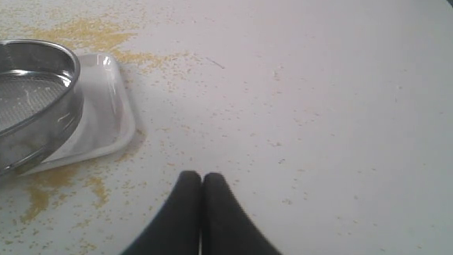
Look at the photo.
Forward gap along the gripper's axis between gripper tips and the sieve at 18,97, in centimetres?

31 centimetres

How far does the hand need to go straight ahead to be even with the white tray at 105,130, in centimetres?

26 centimetres

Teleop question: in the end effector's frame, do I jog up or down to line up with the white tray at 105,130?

Down

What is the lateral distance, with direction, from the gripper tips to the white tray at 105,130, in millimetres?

Left by 95 millimetres

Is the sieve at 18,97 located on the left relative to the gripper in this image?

Yes

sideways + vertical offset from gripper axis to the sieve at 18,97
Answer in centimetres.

Left by 20 centimetres, down by 8 centimetres

